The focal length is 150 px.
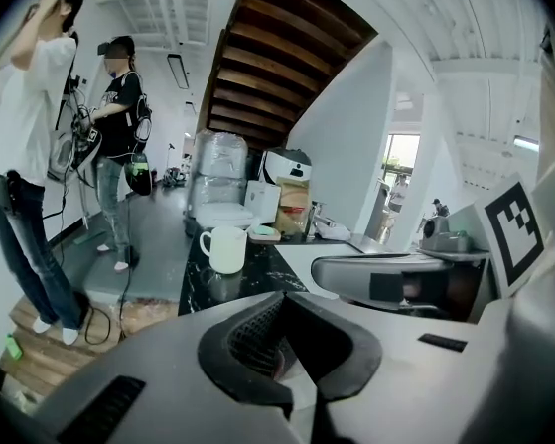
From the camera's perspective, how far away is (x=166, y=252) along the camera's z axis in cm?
116.8

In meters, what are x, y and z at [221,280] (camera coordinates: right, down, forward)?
(-0.129, 0.136, 0.325)

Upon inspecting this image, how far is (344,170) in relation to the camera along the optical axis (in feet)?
4.53

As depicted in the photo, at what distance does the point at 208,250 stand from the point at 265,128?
2451mm

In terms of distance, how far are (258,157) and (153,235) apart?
1.57 metres

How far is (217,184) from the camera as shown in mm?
1406

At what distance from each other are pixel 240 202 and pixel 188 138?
5.21m

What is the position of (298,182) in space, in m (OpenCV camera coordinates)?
(0.218, -0.418, 1.529)

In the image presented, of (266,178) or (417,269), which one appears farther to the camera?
(266,178)

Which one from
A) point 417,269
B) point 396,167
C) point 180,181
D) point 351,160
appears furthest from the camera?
point 396,167

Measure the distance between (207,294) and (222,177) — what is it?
52.86 inches

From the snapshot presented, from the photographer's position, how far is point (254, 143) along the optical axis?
248.6 cm

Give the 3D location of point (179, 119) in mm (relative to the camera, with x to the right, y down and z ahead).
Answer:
(-2865, -2939, 3392)

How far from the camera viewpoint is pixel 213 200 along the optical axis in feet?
4.67

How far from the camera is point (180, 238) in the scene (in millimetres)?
1429

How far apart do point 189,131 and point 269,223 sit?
17.813 ft

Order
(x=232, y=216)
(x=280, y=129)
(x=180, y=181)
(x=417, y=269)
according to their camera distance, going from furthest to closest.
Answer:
1. (x=180, y=181)
2. (x=280, y=129)
3. (x=232, y=216)
4. (x=417, y=269)

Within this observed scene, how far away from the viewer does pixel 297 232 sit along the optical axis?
0.73 m

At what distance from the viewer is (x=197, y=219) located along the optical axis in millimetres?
1106

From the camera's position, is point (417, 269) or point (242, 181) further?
point (242, 181)

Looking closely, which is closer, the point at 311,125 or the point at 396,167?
the point at 311,125

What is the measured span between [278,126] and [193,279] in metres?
2.55

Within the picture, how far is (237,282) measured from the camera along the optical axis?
33.3cm
